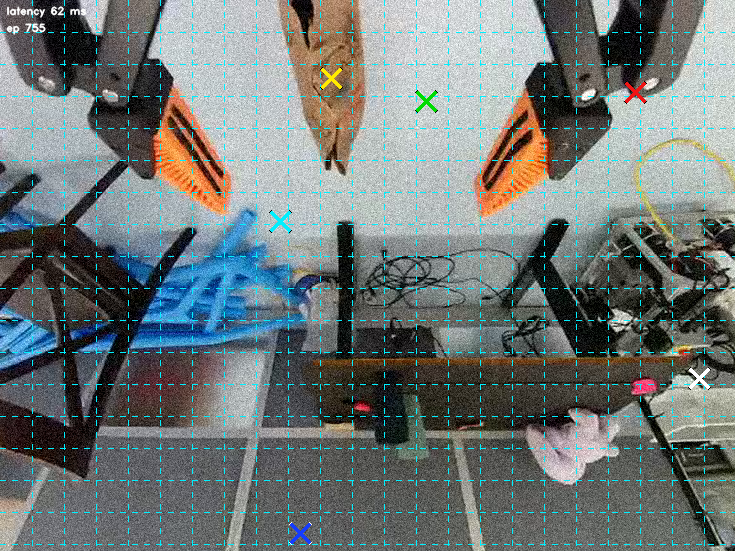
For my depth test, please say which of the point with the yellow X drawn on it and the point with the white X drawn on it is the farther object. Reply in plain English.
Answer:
Between the point with the yellow X drawn on it and the point with the white X drawn on it, the object deeper in the scene is the point with the white X drawn on it.
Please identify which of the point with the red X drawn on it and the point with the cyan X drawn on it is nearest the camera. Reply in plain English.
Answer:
Comparing the point with the red X drawn on it with the point with the cyan X drawn on it, the nearer to the camera is the point with the red X drawn on it.
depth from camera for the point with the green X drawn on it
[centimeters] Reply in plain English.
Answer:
Relative to the camera, the point with the green X drawn on it sits at a depth of 93.3 centimeters.
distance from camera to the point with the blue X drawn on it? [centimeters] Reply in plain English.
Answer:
From the lens, the point with the blue X drawn on it is about 115.7 centimeters away.
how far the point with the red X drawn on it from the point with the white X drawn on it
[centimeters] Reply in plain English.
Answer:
From the point with the red X drawn on it to the point with the white X drawn on it it is 163.9 centimeters.
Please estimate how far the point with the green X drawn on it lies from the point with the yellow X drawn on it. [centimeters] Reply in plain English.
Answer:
The point with the yellow X drawn on it lies at a distance from the point with the green X drawn on it of about 40.2 centimeters.
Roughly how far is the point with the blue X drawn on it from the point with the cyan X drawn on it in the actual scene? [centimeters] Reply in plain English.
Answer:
The real-world distance between the point with the blue X drawn on it and the point with the cyan X drawn on it is approximately 121.7 centimeters.
